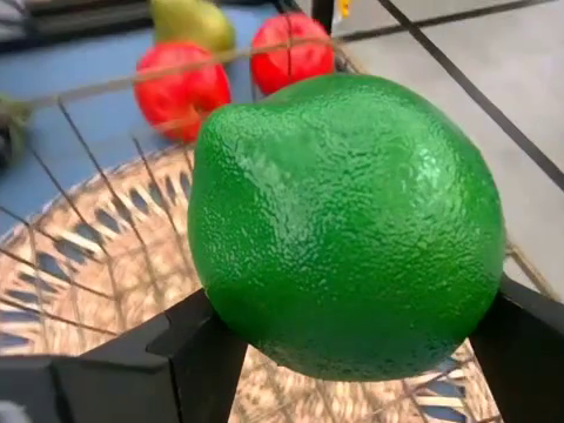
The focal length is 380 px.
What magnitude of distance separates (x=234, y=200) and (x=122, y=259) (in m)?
0.24

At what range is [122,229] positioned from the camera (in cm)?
30.1

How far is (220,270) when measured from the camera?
0.07m

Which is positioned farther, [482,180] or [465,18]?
[465,18]

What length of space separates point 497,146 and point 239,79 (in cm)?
137.7

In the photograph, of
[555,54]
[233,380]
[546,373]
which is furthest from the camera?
[555,54]

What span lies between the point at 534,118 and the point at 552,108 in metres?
0.13

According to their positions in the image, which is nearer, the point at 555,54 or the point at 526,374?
the point at 526,374

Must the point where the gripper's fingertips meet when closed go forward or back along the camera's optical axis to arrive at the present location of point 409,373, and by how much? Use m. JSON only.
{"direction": "back", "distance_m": 0.030}

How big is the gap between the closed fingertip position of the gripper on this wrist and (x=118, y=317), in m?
0.21

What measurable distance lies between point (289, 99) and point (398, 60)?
1.89 metres

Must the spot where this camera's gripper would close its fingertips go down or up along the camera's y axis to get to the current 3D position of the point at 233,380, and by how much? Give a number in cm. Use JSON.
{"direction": "down", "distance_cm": 1.9}

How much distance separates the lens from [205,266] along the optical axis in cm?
7.9

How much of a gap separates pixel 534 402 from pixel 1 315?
0.31 meters

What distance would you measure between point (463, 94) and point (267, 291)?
1.82m

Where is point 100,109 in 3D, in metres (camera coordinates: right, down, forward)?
(-0.173, -0.097, 0.380)

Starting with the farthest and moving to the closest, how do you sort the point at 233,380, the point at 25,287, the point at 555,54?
the point at 555,54 > the point at 25,287 > the point at 233,380

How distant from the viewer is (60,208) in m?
0.31

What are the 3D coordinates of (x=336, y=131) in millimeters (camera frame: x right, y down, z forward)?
(10, -15, 69)

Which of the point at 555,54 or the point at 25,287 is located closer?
the point at 25,287

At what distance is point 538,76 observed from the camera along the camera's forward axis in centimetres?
168.7

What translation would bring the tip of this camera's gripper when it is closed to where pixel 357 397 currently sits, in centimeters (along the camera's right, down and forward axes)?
(2.7, 9.6, 12.2)

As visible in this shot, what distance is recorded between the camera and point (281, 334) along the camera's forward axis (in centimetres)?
7.3

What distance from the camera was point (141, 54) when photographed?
16.87 inches

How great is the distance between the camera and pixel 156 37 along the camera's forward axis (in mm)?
362

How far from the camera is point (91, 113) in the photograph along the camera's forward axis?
1.238 feet

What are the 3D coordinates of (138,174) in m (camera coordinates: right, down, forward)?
(-0.120, -0.031, 0.330)
